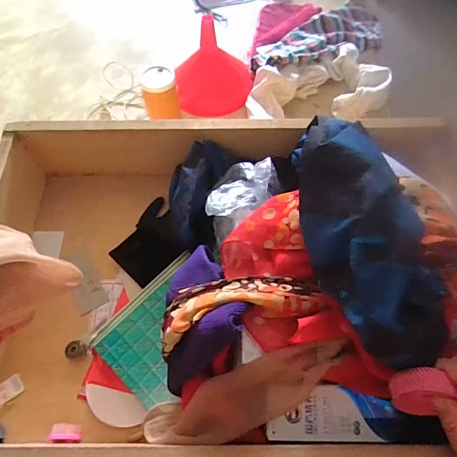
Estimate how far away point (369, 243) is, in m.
0.279
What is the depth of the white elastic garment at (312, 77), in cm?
60.8
